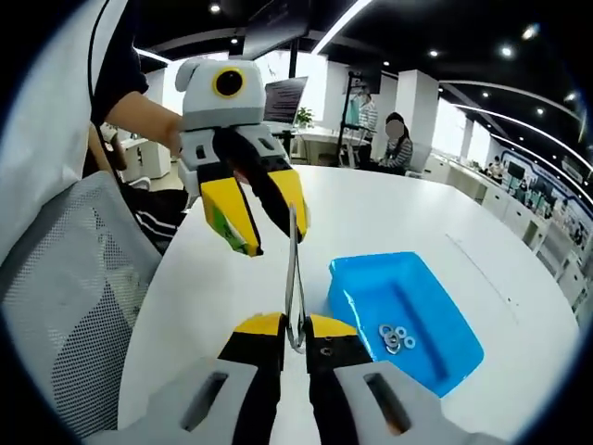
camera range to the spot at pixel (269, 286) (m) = 0.22
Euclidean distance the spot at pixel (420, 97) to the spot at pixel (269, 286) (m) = 4.56
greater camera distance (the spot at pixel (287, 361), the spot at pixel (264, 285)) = spot at pixel (264, 285)
